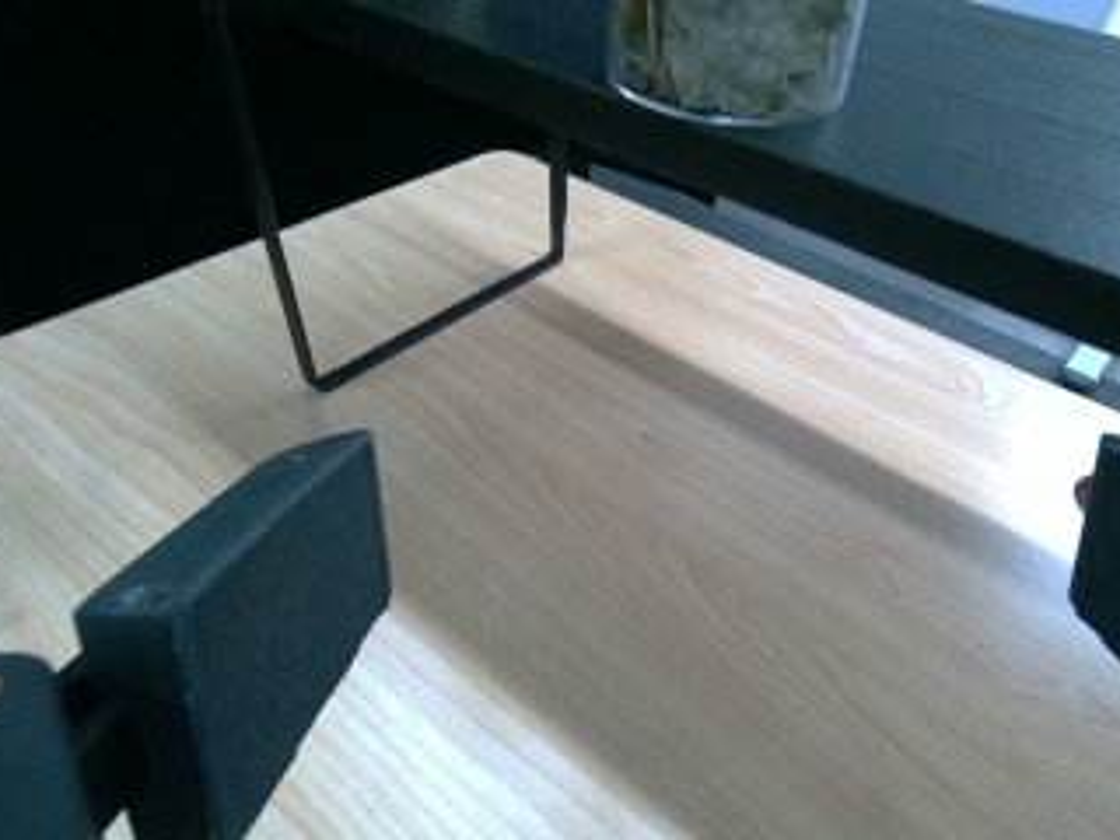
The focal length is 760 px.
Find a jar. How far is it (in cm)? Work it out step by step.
Pixel: (729, 61)
Edges: (610, 63), (848, 63)
Apparent span = 848 - 610 = 238 px
True span: about 5.9 cm
Depth = focal length * true span / apparent span = 760 * 5.9 / 238 = 18.8 cm
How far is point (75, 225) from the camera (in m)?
1.107
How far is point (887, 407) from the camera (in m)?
0.450
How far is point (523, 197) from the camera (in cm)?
61.1
